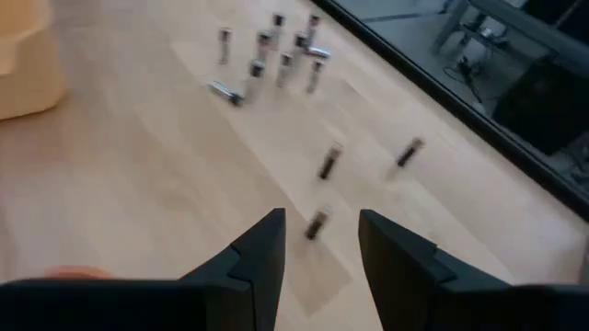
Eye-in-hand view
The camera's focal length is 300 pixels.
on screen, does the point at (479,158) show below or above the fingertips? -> above
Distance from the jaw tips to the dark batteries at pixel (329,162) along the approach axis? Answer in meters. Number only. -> 0.165
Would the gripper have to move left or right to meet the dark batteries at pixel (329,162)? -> right
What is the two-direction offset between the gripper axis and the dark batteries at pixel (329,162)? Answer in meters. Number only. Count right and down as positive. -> 0.019, 0.039
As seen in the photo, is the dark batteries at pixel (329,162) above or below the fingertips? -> above
